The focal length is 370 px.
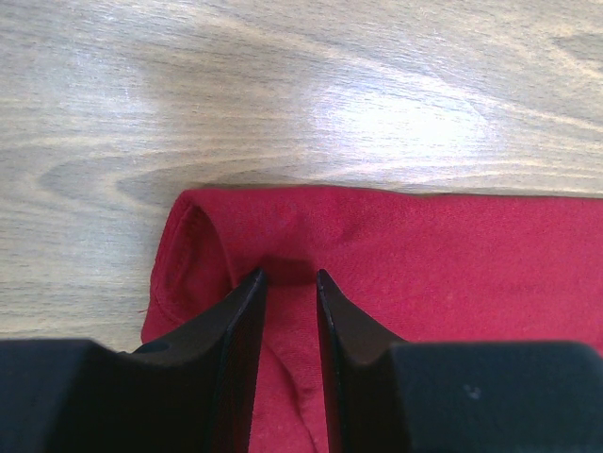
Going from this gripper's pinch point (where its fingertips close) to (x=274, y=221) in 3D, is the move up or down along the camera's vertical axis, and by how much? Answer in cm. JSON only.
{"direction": "up", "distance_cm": 2.3}

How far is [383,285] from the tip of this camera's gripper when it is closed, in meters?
0.047

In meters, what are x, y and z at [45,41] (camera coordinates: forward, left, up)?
(0.111, 0.079, 0.058)

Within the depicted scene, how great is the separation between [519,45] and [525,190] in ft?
0.209

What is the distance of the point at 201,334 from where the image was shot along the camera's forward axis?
8.3 centimetres

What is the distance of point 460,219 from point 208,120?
11.5cm

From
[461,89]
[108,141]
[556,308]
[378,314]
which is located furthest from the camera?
[556,308]

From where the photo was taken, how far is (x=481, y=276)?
18.1 centimetres

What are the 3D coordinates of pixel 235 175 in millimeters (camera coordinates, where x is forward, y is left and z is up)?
(139, 26, 21)

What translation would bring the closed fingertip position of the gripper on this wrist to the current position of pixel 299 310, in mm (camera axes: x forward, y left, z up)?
(12, -4, -16)

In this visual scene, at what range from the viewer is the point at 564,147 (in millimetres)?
172

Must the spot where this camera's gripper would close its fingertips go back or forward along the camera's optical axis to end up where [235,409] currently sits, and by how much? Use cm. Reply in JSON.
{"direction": "back", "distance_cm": 6.2}

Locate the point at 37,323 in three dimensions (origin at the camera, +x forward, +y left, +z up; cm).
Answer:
(13.8, 10.1, -3.5)

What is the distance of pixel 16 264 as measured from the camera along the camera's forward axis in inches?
5.10

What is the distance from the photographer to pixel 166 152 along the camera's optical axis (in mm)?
130

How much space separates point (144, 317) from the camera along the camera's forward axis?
5.81 inches

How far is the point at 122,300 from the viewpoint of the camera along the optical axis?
0.143m

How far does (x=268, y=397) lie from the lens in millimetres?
172

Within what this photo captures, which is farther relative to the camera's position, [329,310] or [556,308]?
[556,308]

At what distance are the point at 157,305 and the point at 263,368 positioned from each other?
0.056 metres

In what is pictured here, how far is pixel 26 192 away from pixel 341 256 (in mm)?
117

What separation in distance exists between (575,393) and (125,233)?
0.452ft

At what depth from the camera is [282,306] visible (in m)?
0.159

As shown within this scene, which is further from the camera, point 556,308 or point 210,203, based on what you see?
point 556,308

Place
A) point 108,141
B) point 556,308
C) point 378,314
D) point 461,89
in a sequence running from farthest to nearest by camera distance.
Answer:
1. point 556,308
2. point 378,314
3. point 461,89
4. point 108,141

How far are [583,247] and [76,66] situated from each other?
240 mm

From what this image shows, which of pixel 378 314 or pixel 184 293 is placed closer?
pixel 184 293
